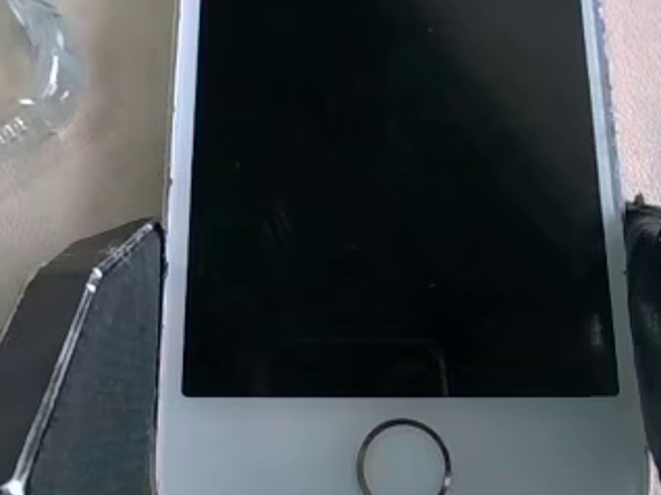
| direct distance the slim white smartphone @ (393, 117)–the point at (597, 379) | 40 mm |
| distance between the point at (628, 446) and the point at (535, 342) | 15 mm |
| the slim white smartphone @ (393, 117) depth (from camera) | 104 mm |
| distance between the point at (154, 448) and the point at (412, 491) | 29 mm |
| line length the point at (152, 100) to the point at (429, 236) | 41 mm |
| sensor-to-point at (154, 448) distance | 95 mm |
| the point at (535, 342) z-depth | 97 mm |
